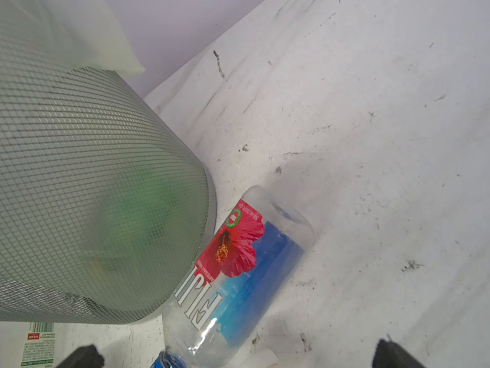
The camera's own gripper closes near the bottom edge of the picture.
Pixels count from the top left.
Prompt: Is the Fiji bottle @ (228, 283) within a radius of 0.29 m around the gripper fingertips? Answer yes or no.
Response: Yes

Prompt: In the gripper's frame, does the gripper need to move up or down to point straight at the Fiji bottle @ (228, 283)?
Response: Down

